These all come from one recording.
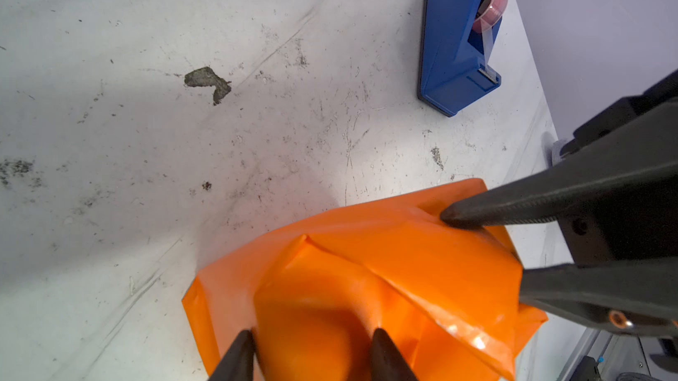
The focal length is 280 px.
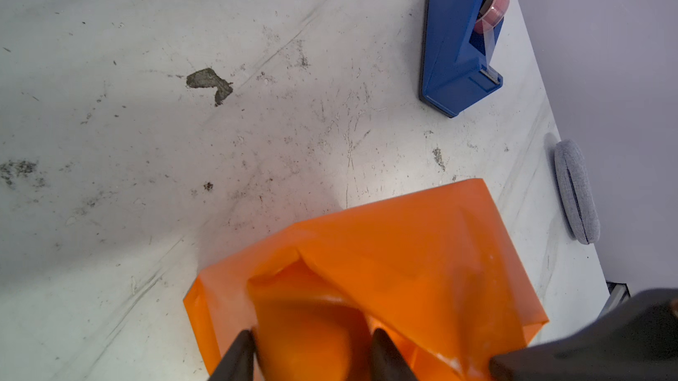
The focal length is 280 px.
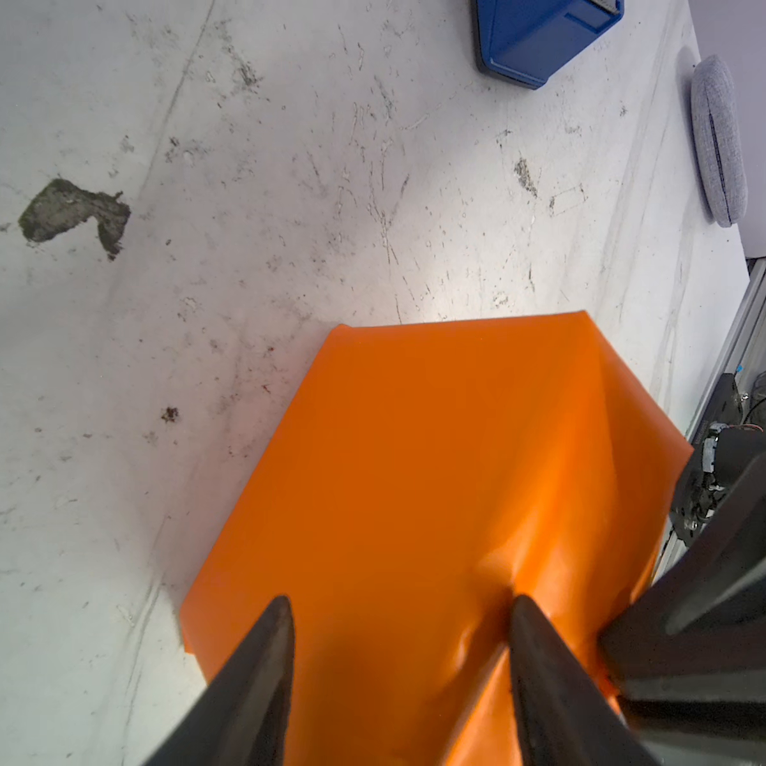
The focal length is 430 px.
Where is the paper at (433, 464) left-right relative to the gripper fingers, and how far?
right by 0.9 cm
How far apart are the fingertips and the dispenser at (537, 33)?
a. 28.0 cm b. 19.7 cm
a. 28.0 cm
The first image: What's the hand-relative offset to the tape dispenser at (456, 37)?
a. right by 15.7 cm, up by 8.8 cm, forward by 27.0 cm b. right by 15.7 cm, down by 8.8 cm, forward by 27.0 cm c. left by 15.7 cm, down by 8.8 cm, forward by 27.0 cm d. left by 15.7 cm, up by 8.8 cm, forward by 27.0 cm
a. right by 15.7 cm, up by 8.8 cm, forward by 27.0 cm
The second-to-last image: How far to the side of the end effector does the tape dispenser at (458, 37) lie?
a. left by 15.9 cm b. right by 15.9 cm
b. right by 15.9 cm
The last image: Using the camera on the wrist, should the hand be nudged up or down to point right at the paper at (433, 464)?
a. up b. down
a. up
